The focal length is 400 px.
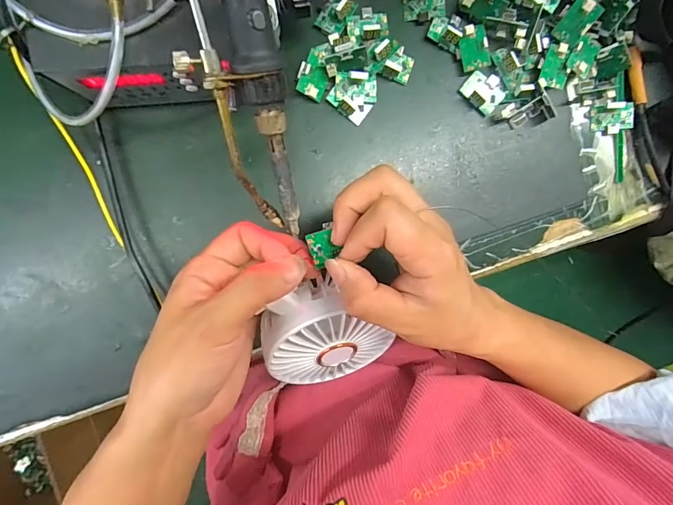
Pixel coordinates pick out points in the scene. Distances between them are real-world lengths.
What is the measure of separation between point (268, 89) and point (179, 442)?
18.0 cm

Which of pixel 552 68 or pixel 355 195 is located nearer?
pixel 355 195

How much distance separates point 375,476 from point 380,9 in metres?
0.314

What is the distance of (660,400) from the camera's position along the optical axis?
0.243 m

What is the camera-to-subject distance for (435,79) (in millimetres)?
305

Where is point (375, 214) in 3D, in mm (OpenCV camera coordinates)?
(20, -18, 191)

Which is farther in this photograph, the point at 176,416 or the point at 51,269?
the point at 51,269

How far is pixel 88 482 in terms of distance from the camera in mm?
220

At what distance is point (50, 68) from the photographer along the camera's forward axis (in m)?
0.240

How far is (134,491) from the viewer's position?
217 mm

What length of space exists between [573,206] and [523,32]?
13.9 cm

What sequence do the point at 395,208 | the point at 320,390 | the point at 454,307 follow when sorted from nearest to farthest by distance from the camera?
1. the point at 395,208
2. the point at 454,307
3. the point at 320,390

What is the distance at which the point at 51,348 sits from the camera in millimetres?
316

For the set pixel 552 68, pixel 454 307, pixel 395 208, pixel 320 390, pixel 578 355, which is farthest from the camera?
pixel 320 390

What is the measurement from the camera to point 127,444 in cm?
20.7

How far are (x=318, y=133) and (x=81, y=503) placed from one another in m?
0.263

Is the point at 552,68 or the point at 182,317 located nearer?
the point at 182,317

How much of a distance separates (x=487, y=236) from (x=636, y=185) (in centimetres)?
13.2

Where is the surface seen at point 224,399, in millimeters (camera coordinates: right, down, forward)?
(-61, 82, 231)

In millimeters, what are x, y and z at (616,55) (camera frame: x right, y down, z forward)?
(209, -147, 278)

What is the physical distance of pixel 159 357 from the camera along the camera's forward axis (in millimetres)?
205

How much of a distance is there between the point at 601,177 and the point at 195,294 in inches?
12.42

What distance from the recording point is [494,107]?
0.301 metres
